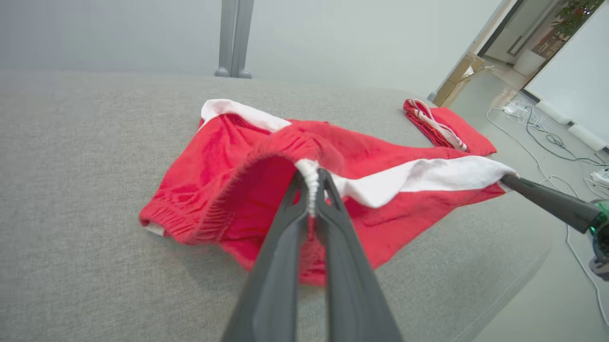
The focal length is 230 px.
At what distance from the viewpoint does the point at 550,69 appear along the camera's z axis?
2.594 m

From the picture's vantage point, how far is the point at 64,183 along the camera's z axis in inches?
7.92

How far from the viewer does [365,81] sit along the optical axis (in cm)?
92.6

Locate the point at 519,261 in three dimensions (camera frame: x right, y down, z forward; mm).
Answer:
(330, 153, 339)

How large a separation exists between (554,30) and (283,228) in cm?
482.0

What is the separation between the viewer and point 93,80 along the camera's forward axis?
309 mm

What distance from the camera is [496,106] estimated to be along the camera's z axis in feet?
7.195

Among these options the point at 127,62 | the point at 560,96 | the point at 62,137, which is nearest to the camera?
the point at 62,137

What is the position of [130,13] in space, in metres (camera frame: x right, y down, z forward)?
(-0.399, -0.344, 0.508)

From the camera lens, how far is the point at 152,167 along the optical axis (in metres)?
0.238

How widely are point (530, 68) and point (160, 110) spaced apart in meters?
4.653

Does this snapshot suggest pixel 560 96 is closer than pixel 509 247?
No

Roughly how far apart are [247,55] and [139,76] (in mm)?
397

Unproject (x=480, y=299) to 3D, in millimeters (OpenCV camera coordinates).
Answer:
(219, 173, 278)

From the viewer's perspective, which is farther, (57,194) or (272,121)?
(272,121)

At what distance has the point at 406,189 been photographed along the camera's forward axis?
20.9cm

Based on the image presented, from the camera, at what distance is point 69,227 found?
18.0 centimetres

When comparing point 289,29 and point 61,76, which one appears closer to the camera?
point 61,76

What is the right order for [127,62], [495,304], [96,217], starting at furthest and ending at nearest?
[127,62], [495,304], [96,217]

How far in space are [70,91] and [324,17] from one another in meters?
0.638

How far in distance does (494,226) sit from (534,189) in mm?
174

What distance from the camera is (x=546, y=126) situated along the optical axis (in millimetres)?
2255

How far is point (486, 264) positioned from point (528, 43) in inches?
180.59
